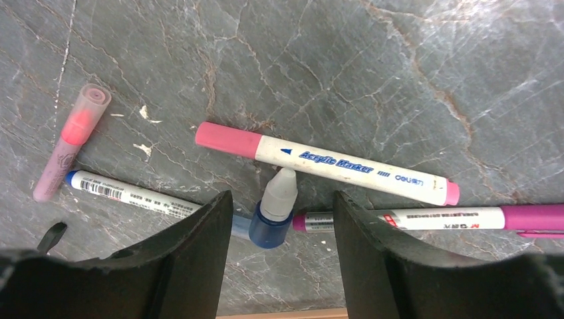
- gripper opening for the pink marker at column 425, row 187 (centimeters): 1.2
